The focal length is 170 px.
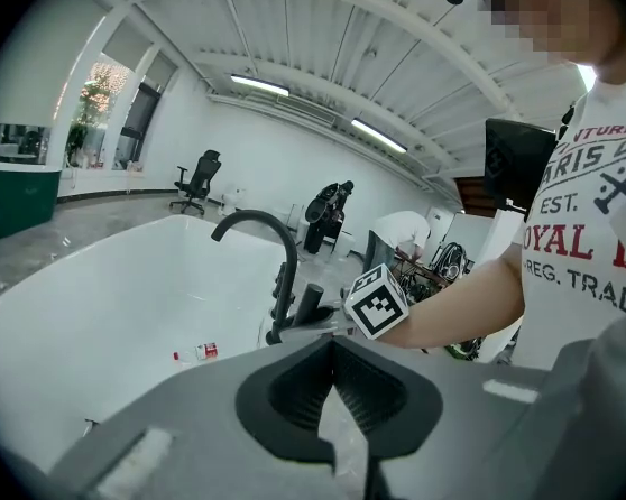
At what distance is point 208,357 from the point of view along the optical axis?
2.018 ft

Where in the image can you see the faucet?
(291, 267)

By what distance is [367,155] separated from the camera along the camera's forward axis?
3637 mm

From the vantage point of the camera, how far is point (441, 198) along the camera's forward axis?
4134 millimetres

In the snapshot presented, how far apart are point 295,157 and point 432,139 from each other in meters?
2.938

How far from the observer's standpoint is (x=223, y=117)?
3279 mm

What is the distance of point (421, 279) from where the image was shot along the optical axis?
2.733m

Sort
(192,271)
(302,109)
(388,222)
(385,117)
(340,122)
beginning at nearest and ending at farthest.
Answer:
1. (192,271)
2. (388,222)
3. (385,117)
4. (302,109)
5. (340,122)

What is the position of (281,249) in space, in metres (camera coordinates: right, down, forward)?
(-0.207, -0.004, 1.084)

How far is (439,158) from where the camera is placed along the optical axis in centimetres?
244.4

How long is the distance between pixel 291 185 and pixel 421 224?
10.322 ft

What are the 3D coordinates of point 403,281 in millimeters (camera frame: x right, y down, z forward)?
(1632, 584, 2771)

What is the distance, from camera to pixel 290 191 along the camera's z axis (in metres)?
3.969

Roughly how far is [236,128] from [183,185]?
2088 millimetres

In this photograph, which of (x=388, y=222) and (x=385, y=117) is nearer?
(x=388, y=222)

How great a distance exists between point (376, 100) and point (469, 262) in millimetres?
3292

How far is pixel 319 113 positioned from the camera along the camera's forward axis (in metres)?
2.921
